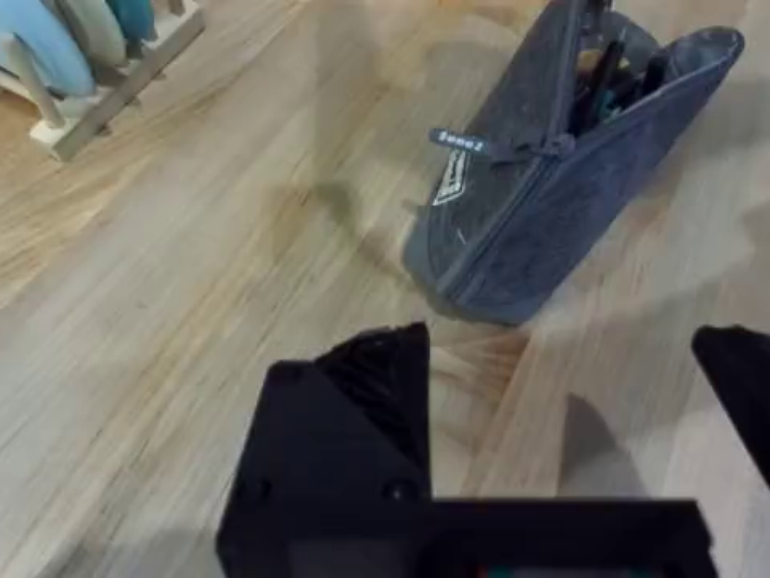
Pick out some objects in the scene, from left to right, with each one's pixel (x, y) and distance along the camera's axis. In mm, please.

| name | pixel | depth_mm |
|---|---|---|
| gray pencil case | [518, 201] | 263 |
| black pen | [605, 71] | 353 |
| black pen | [655, 74] | 372 |

